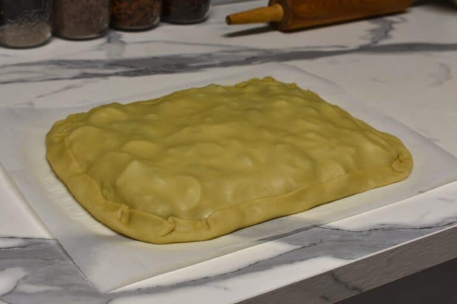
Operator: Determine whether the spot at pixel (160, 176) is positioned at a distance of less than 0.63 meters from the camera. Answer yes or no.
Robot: No
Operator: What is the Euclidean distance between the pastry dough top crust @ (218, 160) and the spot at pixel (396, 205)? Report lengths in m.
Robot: Roughly 0.191 meters
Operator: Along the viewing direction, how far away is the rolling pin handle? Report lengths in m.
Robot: Roughly 1.578 meters
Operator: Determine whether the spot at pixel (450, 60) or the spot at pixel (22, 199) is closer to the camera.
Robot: The spot at pixel (22, 199)
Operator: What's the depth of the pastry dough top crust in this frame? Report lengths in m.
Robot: Roughly 1.125 meters
